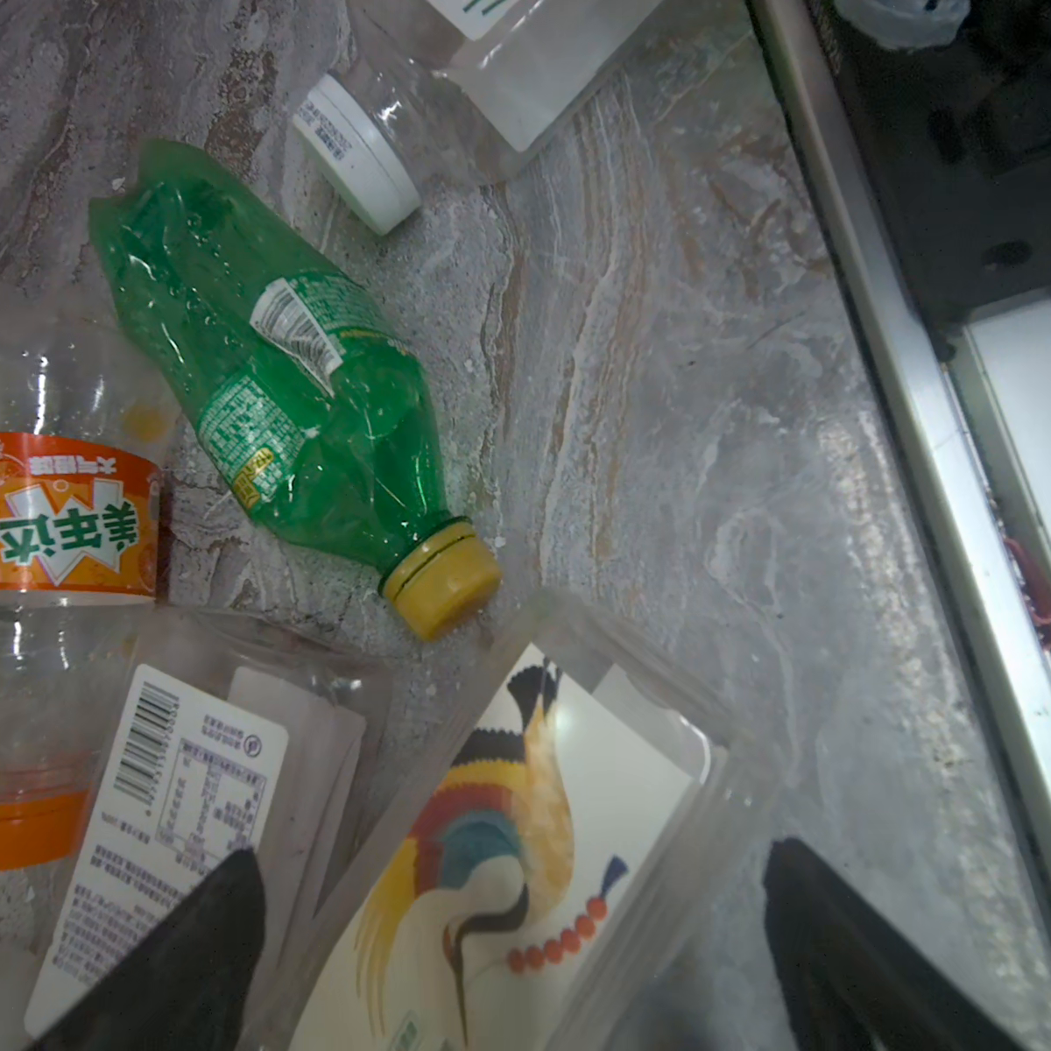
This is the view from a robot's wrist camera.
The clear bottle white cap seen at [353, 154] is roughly 2.0 centimetres across.
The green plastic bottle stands 4.6 centimetres high.
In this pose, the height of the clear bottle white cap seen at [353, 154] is 3.8 centimetres.
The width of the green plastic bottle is 6.4 centimetres.
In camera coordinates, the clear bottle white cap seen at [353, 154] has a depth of 17.1 centimetres.
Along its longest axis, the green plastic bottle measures 16.1 centimetres.
